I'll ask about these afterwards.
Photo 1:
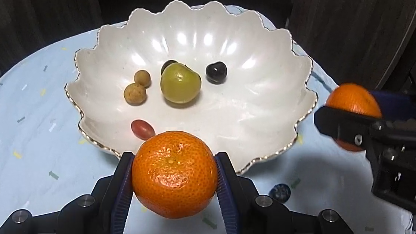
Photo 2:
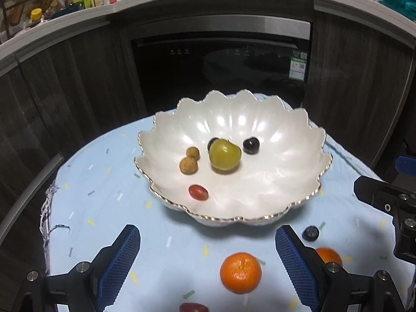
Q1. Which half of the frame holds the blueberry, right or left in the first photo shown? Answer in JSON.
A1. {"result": "right"}

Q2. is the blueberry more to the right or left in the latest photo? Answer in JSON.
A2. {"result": "right"}

